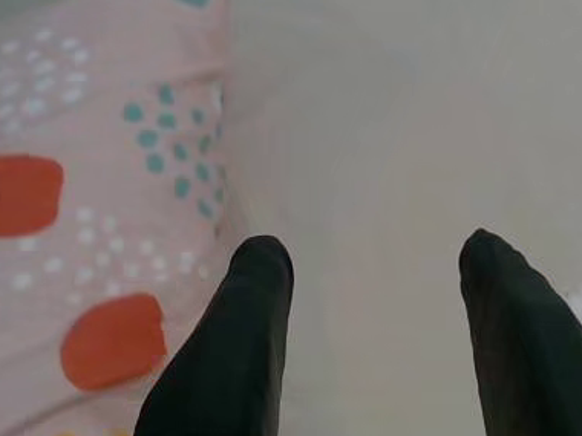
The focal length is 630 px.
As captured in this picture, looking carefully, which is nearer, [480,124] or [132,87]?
[132,87]

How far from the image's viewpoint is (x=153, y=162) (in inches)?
15.37

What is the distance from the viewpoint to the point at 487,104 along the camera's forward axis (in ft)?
1.723

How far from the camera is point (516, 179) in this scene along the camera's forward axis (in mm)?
470

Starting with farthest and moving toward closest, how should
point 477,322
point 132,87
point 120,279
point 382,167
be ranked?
point 382,167
point 132,87
point 120,279
point 477,322

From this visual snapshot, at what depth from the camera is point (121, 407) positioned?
30.9 centimetres

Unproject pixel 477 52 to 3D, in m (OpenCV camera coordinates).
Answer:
(0.175, -0.155, 0.570)

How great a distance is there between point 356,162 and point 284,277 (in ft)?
1.366

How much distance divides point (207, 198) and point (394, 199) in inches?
5.83

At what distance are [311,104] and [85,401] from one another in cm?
34.1

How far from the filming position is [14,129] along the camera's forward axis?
381mm

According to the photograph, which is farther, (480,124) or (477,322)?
(480,124)

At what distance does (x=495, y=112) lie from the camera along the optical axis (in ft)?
1.701

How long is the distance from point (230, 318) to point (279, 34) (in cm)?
59.5

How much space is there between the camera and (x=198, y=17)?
490 mm

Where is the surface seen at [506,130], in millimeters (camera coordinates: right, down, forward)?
(177, -72, 502)

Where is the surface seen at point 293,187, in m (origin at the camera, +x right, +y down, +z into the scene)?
(0.002, -0.025, 0.506)

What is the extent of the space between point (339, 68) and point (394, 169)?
0.469 ft

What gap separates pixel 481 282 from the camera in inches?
3.77

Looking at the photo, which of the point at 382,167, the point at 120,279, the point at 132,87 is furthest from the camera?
the point at 382,167

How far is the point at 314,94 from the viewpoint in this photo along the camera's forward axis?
1.873 ft

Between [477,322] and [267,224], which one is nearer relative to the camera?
[477,322]

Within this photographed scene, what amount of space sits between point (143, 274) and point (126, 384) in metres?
0.060
